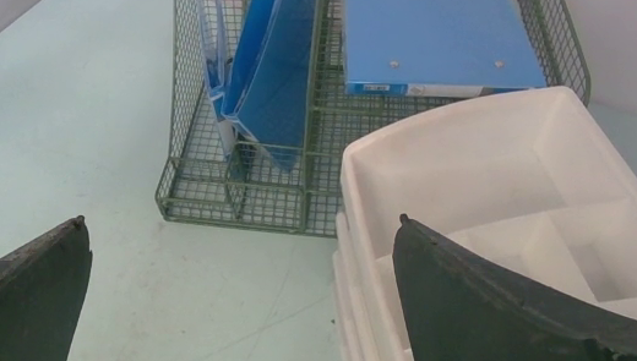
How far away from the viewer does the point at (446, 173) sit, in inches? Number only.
16.8
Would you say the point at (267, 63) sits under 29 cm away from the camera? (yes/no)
no
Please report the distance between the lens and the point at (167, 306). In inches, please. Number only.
22.4
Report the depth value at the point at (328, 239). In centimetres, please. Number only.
63.0
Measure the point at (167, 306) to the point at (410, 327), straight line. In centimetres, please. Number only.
48.3
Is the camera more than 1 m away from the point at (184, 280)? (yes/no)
no
